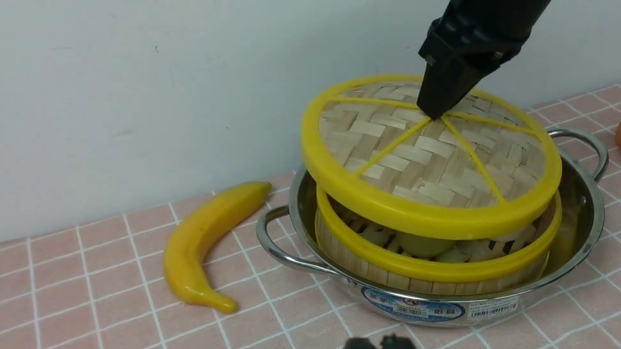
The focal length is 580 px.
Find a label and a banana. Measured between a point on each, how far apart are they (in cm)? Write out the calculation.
Label: pixel (418, 310), depth ~ 44.1 cm
Banana: pixel (222, 213), depth ~ 57.1 cm
Difference across the image ~ 19.8 cm
Depth difference = 57.1 - 44.1 = 13.0 cm
Total distance = sqrt(difference across the image**2 + depth difference**2) = sqrt(19.8**2 + 13.0**2) = 23.7 cm
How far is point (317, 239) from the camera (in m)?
0.50
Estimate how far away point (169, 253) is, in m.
0.53
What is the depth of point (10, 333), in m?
0.49
